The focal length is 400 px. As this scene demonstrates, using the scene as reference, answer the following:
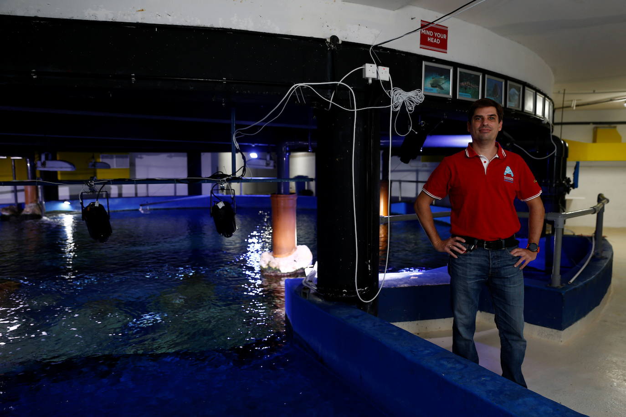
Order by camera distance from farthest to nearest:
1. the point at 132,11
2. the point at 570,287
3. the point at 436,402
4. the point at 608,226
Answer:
the point at 608,226 → the point at 570,287 → the point at 132,11 → the point at 436,402

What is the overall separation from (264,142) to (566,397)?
9.26 meters

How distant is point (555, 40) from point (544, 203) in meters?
2.94

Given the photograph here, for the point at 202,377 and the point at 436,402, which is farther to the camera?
the point at 202,377

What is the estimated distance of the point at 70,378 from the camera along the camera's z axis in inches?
129

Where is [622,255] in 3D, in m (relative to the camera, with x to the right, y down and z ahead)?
(5.52, 0.84, 7.21)

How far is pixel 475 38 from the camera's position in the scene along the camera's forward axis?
4.17 metres

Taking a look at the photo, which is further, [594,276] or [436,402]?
[594,276]

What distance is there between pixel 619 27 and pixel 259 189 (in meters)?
21.9

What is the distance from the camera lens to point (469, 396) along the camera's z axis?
6.34ft

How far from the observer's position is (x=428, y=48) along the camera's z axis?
3.82 meters

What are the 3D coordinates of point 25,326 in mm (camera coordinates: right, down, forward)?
(-3204, 1317, 4504)

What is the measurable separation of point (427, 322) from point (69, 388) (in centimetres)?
317

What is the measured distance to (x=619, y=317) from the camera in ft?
13.7

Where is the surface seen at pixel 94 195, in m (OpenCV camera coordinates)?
(-9.08, -0.52, 16.78)

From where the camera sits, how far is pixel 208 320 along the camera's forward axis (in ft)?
15.3

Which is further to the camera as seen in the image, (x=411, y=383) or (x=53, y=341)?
(x=53, y=341)

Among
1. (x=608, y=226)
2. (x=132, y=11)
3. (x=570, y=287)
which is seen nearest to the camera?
(x=132, y=11)

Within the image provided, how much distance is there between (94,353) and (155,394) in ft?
3.95

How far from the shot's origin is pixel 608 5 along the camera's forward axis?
365cm

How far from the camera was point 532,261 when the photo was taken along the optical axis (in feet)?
20.9

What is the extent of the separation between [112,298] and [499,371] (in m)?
4.79

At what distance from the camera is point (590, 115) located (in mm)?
11344
